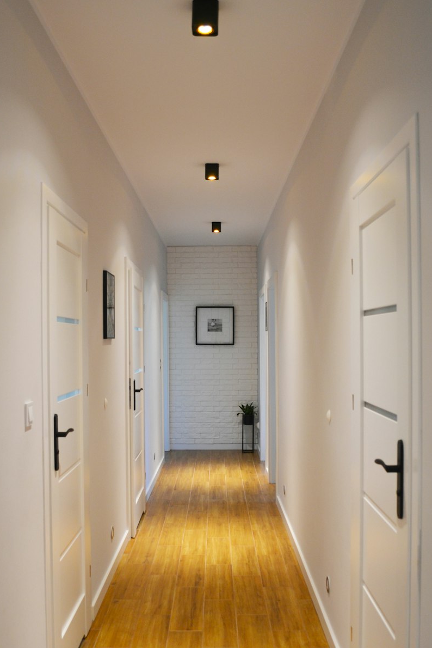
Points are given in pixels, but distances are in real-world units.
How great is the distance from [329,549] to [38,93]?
239 cm

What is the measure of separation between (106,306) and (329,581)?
1.94 metres

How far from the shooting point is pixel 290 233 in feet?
14.2

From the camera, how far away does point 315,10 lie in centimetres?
221

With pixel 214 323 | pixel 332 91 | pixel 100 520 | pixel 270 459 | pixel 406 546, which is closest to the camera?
pixel 406 546

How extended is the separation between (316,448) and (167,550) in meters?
1.55

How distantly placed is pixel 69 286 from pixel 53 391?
1.81ft

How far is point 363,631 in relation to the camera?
2080mm

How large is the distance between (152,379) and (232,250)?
2684mm

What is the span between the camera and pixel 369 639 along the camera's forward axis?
2.00m

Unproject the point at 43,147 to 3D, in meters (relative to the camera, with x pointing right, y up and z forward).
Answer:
(-0.66, 0.68, 2.19)

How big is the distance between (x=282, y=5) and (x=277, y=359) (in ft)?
11.2

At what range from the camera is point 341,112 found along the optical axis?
8.19 feet

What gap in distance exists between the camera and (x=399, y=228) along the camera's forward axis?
5.32 feet

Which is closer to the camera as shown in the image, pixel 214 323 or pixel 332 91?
pixel 332 91

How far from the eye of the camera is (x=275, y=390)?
551 centimetres

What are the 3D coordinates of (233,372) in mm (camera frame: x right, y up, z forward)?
(243, -670, 7906)

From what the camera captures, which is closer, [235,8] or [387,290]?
[387,290]

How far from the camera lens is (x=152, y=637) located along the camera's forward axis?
2806mm

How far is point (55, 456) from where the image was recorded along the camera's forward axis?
7.42 feet

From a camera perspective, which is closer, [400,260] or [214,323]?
[400,260]

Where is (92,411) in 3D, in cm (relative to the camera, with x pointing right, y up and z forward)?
(-66, -47, 305)

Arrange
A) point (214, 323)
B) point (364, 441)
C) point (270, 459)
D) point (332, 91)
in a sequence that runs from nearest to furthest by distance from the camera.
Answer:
point (364, 441)
point (332, 91)
point (270, 459)
point (214, 323)
